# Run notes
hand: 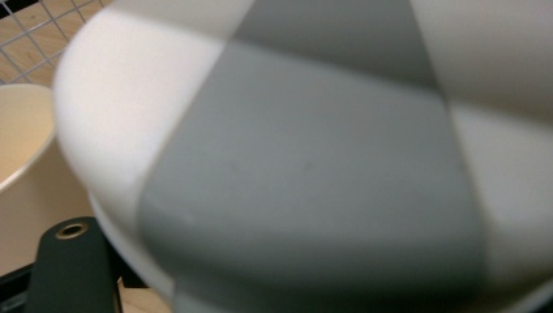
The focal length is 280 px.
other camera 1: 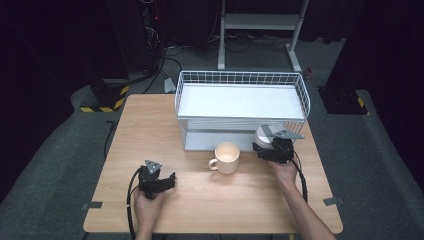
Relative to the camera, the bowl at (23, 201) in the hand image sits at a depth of 100 mm.
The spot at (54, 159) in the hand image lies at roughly 102 mm from the camera.
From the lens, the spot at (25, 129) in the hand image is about 143 mm away.
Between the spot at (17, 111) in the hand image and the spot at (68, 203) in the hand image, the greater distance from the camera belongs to the spot at (17, 111) in the hand image.
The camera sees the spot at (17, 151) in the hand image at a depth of 147 mm.
